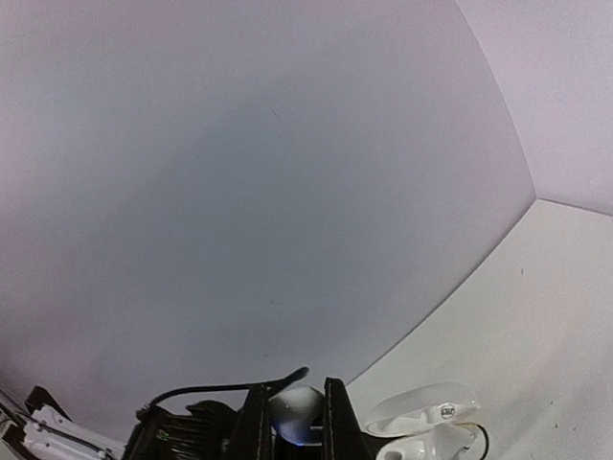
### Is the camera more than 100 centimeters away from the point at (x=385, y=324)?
no

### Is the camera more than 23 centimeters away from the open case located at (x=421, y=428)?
no

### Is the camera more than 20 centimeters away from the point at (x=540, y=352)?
yes

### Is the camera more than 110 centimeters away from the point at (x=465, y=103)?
no

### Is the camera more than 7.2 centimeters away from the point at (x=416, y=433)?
yes

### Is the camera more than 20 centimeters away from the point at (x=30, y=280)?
yes

